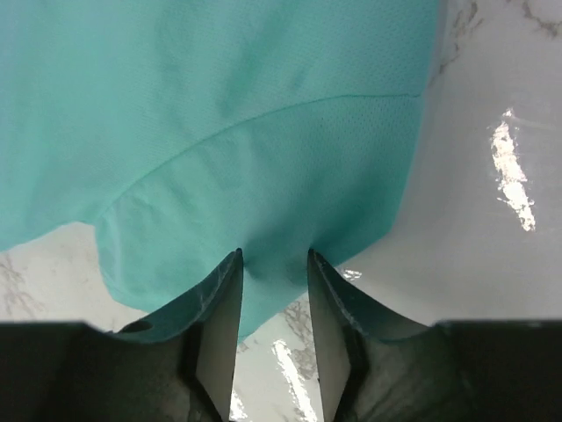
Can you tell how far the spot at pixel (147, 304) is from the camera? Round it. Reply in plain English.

That's 8 inches.

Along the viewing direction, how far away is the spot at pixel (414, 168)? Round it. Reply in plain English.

About 5 inches.

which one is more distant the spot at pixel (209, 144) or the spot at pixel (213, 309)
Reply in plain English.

The spot at pixel (209, 144).

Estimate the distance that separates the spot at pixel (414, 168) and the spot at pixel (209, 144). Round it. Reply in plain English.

Roughly 3 inches in a straight line.

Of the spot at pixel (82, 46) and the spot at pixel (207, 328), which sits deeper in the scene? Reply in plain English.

The spot at pixel (82, 46) is further away.

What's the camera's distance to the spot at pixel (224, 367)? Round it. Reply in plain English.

The camera is 4 inches from the spot at pixel (224, 367).

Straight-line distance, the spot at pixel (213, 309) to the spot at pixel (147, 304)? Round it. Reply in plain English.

That's roughly 5 inches.

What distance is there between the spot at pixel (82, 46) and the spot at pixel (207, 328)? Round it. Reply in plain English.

~6 inches

